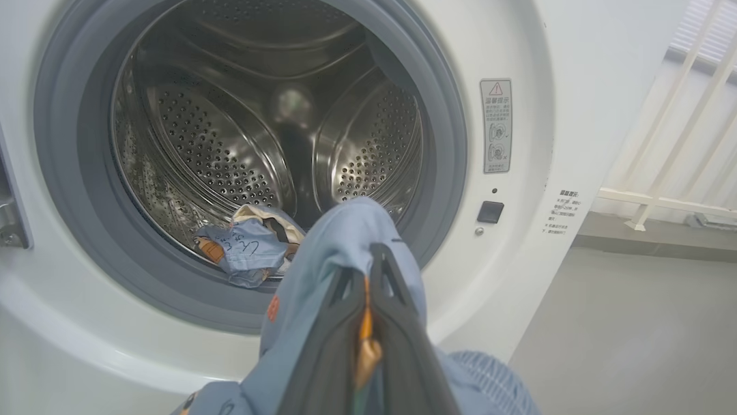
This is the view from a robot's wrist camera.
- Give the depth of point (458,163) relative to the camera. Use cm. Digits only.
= 29.2
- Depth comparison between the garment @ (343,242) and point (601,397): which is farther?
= point (601,397)
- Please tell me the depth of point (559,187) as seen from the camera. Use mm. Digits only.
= 299
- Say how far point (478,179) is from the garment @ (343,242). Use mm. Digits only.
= 232
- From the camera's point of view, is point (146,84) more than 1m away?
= No.
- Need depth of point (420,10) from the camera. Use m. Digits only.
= 0.235
